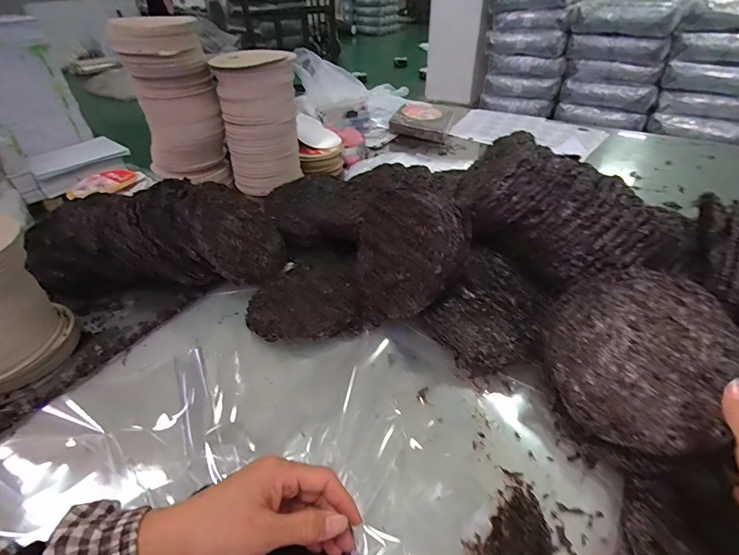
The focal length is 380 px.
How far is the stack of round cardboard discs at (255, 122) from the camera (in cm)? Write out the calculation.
Edge pixels: (235, 51), (267, 195)
Real size: about 33.0 cm
Apparent size = sqrt((267 - 235)^2 + (195 - 51)^2) = 148 px
Depth = focal length * real size / apparent size = 380 * 33.0 / 148 = 84.7 cm
